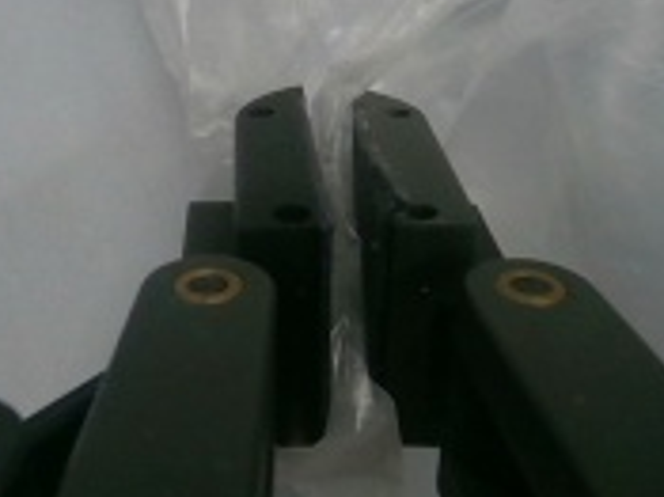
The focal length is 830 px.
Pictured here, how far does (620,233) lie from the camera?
0.378 feet

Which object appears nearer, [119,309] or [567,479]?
[567,479]

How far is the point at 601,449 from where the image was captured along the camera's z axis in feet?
0.19

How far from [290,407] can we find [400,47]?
58 millimetres

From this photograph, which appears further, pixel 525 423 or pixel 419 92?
pixel 419 92

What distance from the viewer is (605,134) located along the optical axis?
118mm

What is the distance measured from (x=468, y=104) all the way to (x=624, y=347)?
0.06m

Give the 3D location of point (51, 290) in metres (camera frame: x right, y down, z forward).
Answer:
(-0.037, 0.006, 0.108)

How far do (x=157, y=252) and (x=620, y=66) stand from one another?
72 mm

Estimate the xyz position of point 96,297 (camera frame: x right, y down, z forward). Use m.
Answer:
(-0.032, 0.007, 0.109)

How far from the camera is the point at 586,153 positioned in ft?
0.39

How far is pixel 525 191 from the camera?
118 millimetres

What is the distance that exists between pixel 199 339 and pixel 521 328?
0.088 feet

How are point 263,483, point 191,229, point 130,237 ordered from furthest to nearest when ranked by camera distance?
1. point 130,237
2. point 191,229
3. point 263,483

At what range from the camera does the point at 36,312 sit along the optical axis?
0.348 feet

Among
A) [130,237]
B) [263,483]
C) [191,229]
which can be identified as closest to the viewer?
[263,483]

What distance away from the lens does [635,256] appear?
0.375 feet

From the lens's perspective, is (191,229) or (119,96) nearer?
(191,229)

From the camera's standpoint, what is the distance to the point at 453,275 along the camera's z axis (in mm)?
83

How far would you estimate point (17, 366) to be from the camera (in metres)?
0.10

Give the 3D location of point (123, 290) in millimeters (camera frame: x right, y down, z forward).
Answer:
(-28, 6, 110)

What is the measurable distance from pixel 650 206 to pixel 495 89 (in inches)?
1.06
